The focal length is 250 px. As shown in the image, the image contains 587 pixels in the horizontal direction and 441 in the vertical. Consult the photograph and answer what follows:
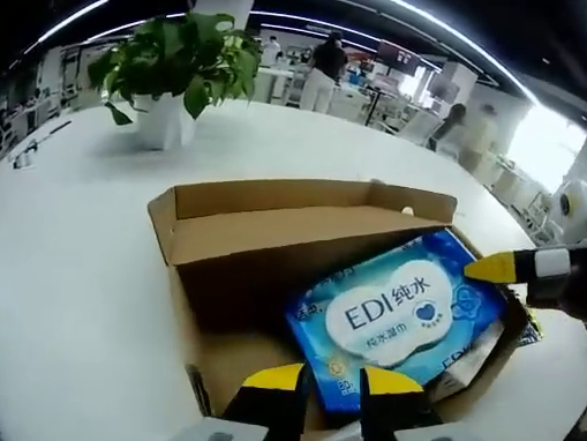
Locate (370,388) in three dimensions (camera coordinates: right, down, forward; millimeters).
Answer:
(27, 62, 71)

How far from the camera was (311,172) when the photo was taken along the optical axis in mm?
471

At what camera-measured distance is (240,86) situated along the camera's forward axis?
0.449 m

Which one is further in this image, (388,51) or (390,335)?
(388,51)

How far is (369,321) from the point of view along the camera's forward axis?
6.34 inches

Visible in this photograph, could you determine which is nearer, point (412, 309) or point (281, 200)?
point (412, 309)

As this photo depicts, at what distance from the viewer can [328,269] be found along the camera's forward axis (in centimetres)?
19.9

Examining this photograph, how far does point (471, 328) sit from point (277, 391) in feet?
0.502

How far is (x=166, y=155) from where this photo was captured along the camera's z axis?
1.430ft

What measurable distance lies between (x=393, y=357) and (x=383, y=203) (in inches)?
10.29

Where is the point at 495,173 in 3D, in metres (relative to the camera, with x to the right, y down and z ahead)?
(3.416, -0.973, 3.098)

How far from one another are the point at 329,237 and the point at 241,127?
1.768 ft

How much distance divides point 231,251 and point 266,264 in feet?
0.097

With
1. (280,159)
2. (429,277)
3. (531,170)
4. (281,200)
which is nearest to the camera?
(429,277)

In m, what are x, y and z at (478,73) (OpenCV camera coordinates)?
(3.828, -3.565, 3.522)

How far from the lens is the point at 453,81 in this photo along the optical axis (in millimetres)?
3817

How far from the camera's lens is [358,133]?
2.684 ft

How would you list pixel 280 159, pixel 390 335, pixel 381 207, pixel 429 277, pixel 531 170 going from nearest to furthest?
pixel 390 335, pixel 429 277, pixel 381 207, pixel 280 159, pixel 531 170

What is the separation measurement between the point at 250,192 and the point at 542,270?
0.310 m

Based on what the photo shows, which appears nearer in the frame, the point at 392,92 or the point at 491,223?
the point at 491,223

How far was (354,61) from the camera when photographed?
191.94 inches

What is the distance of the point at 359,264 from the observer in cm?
20.1

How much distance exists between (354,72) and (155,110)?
219.59 inches
